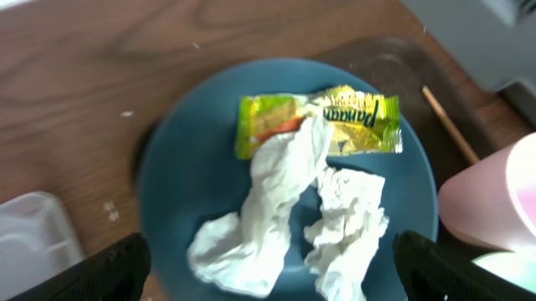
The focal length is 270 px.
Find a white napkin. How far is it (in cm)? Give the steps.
Location: (345, 234)
Opposite edges: (307, 227), (378, 244)
Apparent size = √((378 - 307)² + (244 - 227)²) = 73 px
Physical size ≈ 5.1 cm
Depth = focal length × physical size / apparent size = 270 × 5.1 / 73 = 18.9 cm
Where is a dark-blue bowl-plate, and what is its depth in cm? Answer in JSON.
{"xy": [194, 176], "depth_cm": 21.7}
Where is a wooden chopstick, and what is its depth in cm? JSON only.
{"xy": [466, 150], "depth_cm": 24.5}
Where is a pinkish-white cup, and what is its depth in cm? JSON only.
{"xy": [488, 195], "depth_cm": 16.7}
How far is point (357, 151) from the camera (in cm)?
20.6
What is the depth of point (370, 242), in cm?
19.0
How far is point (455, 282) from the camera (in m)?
0.07
